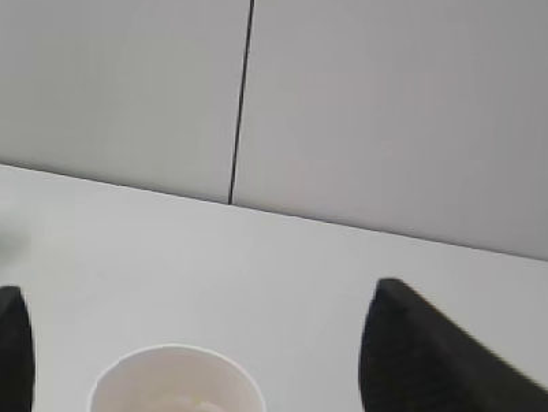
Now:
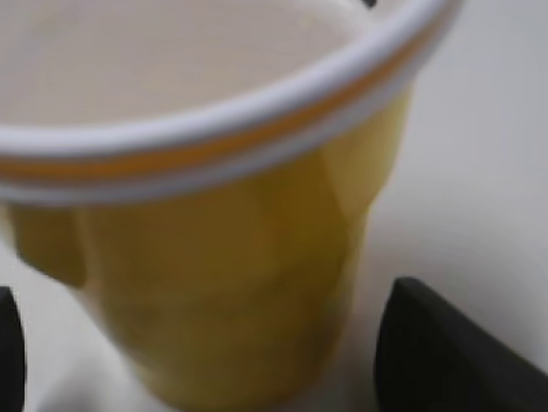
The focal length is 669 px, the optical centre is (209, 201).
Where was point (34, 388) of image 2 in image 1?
out of view
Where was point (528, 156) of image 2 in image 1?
out of view
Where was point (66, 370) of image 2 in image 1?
out of view
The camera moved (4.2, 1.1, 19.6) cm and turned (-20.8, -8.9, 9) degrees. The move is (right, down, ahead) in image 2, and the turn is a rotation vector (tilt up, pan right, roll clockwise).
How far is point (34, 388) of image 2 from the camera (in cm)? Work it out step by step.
In image 1: out of view, so can't triangulate
Depth ≈ 12.6 cm
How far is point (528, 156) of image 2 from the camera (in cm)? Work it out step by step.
In image 1: out of view, so can't triangulate
Depth ≈ 14.3 cm
